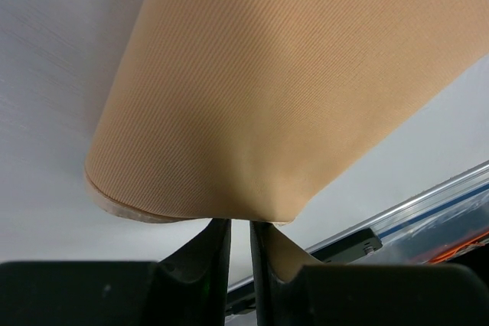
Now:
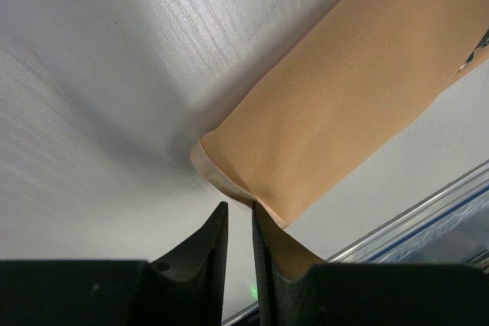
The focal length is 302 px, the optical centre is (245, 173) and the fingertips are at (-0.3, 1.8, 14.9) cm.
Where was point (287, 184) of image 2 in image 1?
[266, 187]
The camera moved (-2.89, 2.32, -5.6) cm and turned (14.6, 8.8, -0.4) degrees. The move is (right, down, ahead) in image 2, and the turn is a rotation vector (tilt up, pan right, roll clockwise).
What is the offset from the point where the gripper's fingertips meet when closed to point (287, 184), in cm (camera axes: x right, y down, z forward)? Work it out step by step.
Match in image 1: (266, 187)
Lens distortion: small
Corrected for the turn = (266, 187) rotated by (-14.6, -8.8, 0.4) degrees = (219, 267)
Parallax in y = 267 − 184 = 83 px
Pixels from centre = 267 − 173 = 94 px
Depth = (focal length × move down − pixels from centre × move ahead) ÷ parallax = (302 × 2.32 − 94 × (-5.6)) ÷ 83 = (700.64 − (-526.4)) ÷ 83 = 1227.04 ÷ 83 = 14.8 cm
Right of the camera = (x − centre x) × depth ÷ focal length = (287 − 245) × 14.8 ÷ 302 = 2.1 cm
Down from the camera = (y − centre y) × depth ÷ focal length = (184 − 173) × 14.8 ÷ 302 = 0.5 cm
Offset = (right, down, depth) − fingertips = (2.1, 0.5, 14.8) − (-0.3, 1.8, 14.9) = (2.4, -1.3, -0.1) cm
Is that point where the fingertips would close? maybe
